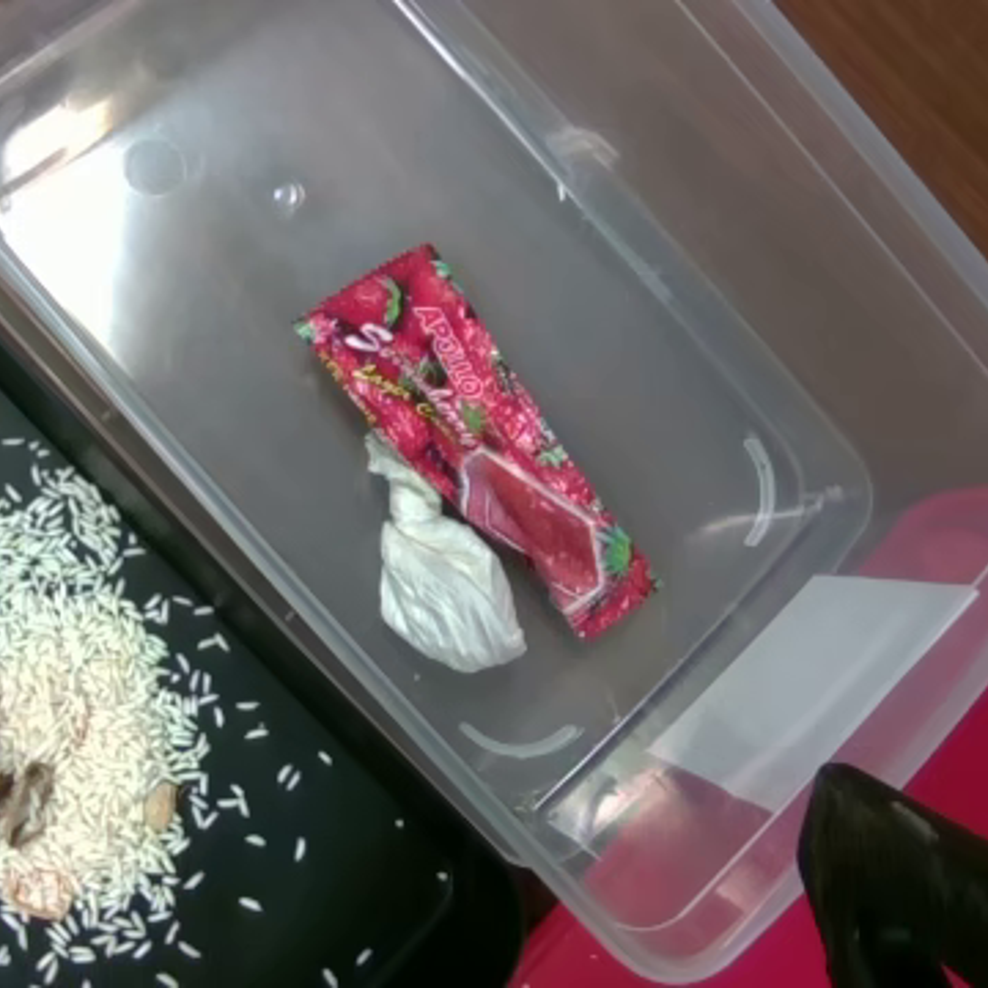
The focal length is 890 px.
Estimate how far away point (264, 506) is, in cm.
28.3
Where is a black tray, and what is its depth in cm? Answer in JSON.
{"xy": [396, 890], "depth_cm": 27.7}
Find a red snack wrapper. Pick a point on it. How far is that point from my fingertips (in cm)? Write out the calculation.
Where the fingertips would meet: pixel (370, 811), depth ≈ 9.5 cm
Red snack wrapper: pixel (396, 333), depth ≈ 28.0 cm
Ahead = object depth - fingertip depth = 28.0 - 9.5 = 18.5 cm
Right of the fingertips ≈ 0.6 cm
Down from the fingertips ≈ -8.5 cm
Straight-line distance = sqrt(ahead^2 + right^2 + down^2) = sqrt(18.5^2 + 0.6^2 + (-8.5)^2) = 20.4 cm
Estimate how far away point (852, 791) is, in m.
0.09
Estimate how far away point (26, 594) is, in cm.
26.7
